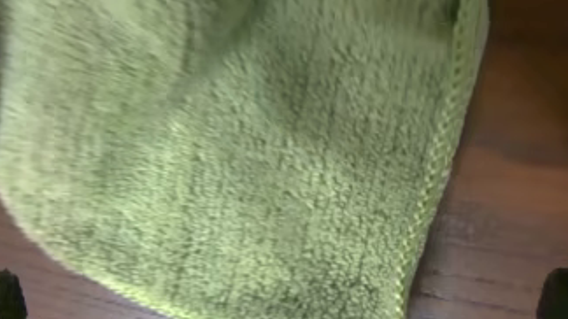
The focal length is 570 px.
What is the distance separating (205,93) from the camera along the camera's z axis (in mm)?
140

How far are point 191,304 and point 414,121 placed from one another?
0.078 meters

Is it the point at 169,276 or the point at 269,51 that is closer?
the point at 269,51

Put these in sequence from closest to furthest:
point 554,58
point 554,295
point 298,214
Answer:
point 554,295
point 554,58
point 298,214

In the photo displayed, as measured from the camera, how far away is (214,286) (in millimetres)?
156

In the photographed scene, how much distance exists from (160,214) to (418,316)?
2.80 inches

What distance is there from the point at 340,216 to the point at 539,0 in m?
0.066

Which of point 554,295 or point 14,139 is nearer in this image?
point 554,295

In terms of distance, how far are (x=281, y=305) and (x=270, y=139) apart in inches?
1.71

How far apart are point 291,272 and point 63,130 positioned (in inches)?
2.74

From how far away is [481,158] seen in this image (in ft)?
0.430

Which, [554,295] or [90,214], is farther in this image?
[90,214]

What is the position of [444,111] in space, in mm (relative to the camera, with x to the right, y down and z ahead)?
(36, -11, 128)

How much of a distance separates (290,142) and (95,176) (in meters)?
0.054

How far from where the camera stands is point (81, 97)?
0.142m

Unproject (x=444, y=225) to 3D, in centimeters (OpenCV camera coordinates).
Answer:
(3.8, 1.5, 13.7)

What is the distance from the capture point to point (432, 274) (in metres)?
0.140

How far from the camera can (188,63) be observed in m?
0.131

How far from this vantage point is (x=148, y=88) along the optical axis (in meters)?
0.138

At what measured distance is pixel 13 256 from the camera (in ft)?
0.603

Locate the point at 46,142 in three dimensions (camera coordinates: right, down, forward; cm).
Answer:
(-6.3, -0.5, 15.0)

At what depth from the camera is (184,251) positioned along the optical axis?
0.156 meters

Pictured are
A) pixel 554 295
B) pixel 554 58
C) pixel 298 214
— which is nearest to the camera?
pixel 554 295
